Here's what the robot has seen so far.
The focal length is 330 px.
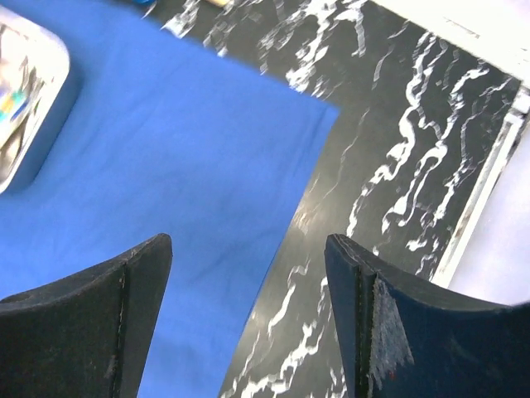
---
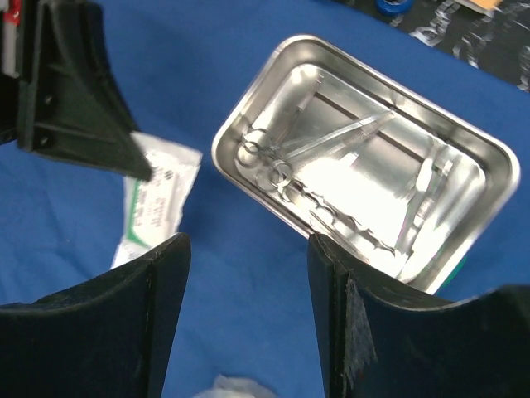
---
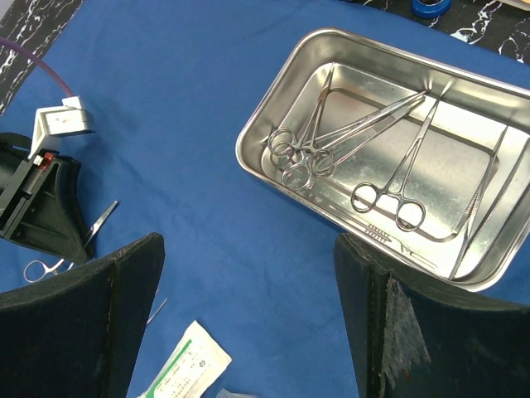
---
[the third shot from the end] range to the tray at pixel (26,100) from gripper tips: 0.31 m
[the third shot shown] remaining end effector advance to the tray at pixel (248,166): 0.14 m
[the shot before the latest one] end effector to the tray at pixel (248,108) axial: 0.20 m
